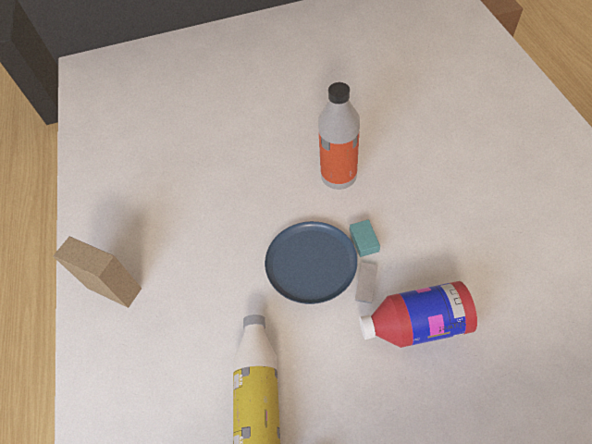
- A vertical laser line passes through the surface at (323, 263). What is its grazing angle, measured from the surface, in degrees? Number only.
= 90
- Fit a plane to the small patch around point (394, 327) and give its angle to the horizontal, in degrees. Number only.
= 50
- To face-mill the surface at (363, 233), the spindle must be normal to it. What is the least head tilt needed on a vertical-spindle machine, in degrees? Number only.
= 0
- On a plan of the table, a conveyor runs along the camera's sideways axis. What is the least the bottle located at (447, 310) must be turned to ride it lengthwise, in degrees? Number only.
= 11
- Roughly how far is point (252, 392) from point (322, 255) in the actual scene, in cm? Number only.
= 24
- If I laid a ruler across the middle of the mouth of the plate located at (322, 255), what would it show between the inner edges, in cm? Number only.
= 14
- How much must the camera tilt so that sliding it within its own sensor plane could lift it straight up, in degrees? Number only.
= 57
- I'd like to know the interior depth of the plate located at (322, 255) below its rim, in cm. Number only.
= 1
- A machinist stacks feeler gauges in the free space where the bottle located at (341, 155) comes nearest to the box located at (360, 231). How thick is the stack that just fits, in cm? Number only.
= 8
